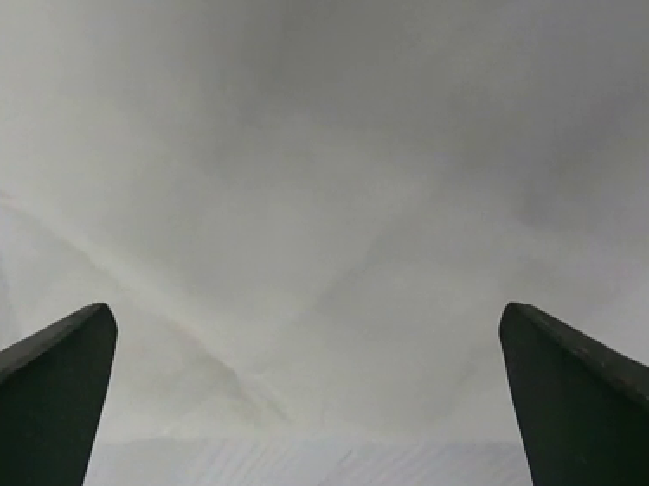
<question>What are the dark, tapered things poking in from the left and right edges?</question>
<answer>gripper fingers</answer>
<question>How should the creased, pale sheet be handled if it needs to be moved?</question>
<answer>Pinch it gently by an edge and lift slowly so it doesn't tear or crumple further.</answer>
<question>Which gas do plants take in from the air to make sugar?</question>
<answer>carbon dioxide</answer>
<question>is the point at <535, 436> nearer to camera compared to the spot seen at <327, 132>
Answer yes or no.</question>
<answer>yes</answer>
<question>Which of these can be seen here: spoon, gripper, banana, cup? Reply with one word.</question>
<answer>gripper</answer>
